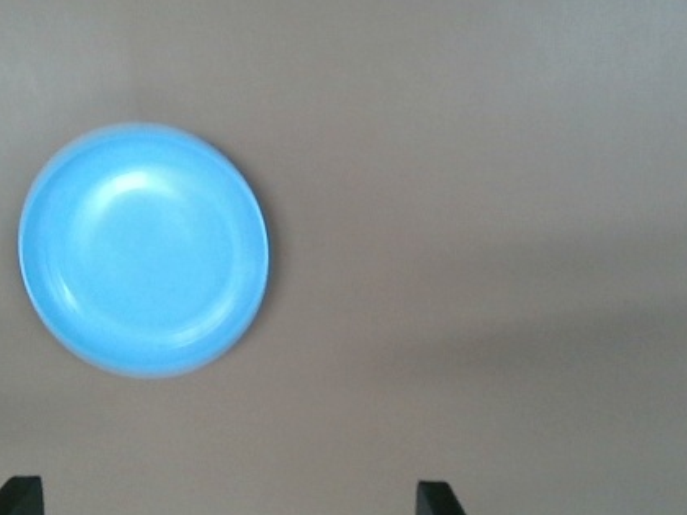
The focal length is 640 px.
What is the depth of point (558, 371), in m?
0.545
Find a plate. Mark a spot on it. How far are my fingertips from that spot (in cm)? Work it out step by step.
Where the fingertips would meet: at (235, 492), depth ≈ 16.4 cm
Plate: at (144, 244), depth ≈ 52.1 cm
Ahead = object depth − fingertip depth = 52.1 − 16.4 = 35.7 cm
Right of the fingertips ≈ -9.8 cm
Down from the fingertips ≈ -7.5 cm
Straight-line distance = √(ahead² + right² + down²) = √(35.7² + (-9.8)² + (-7.5)²) = 37.8 cm
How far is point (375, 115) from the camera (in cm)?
51.0
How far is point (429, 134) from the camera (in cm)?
51.2
